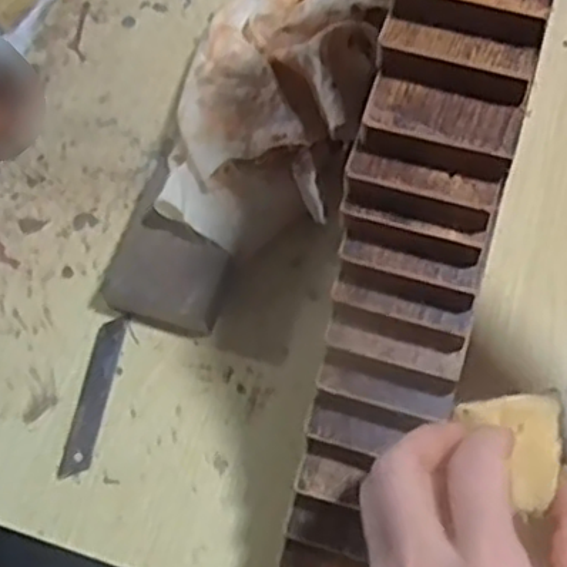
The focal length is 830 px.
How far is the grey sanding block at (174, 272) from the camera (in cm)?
50.5
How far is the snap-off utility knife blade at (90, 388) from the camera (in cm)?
48.9
